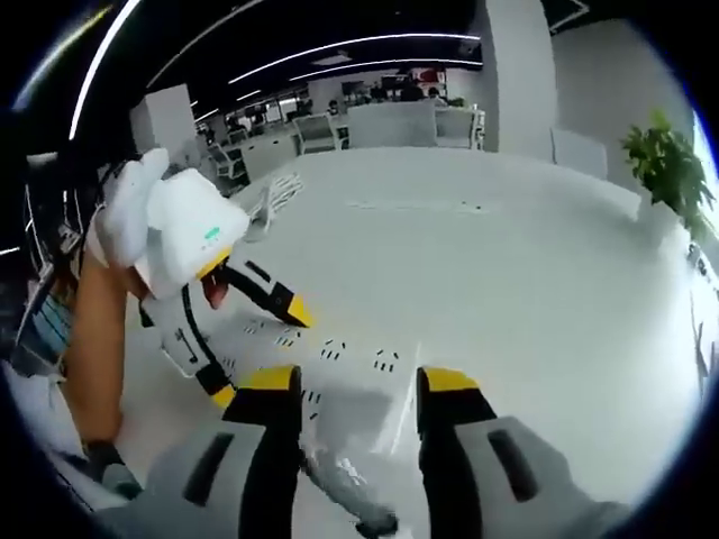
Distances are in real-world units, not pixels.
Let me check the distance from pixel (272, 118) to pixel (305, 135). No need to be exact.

About 2.6 m

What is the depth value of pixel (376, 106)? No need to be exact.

About 1.0 m

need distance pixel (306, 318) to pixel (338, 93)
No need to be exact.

About 5.0 m

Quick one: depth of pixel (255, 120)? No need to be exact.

About 4.0 m

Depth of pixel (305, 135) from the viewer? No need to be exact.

About 2.3 m

